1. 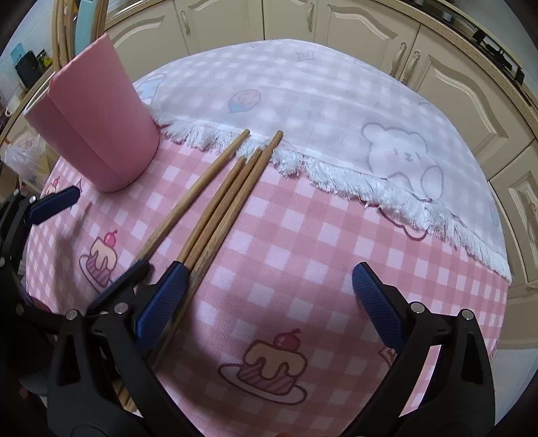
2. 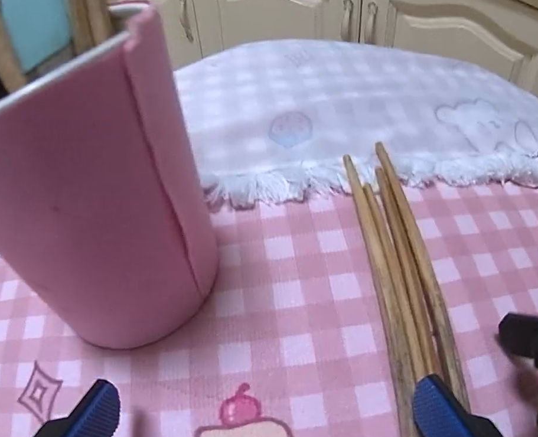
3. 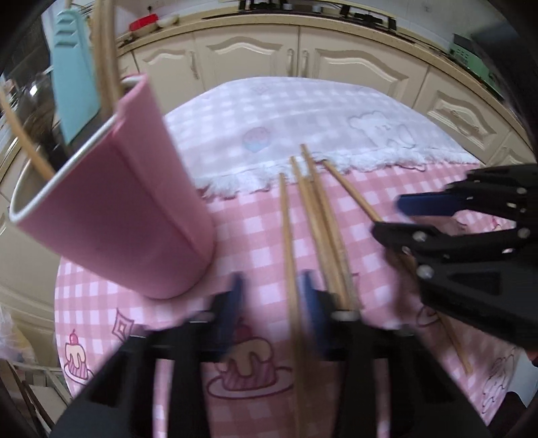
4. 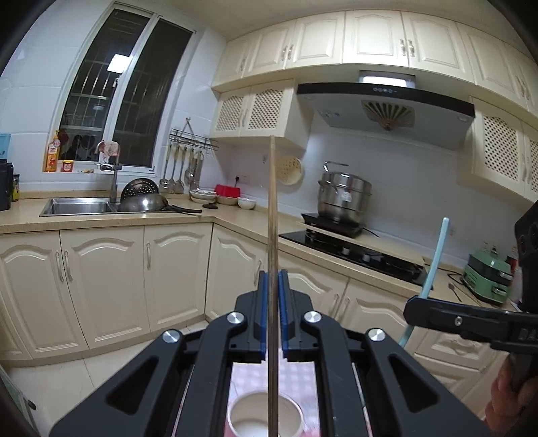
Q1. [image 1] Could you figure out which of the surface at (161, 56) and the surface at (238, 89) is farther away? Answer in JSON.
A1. {"answer": "surface at (161, 56)"}

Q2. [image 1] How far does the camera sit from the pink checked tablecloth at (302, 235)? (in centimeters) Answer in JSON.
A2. {"answer_cm": 12.4}

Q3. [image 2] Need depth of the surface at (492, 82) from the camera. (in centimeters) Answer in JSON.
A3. {"answer_cm": 27.4}

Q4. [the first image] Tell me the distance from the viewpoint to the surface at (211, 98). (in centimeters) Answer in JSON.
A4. {"answer_cm": 17.2}

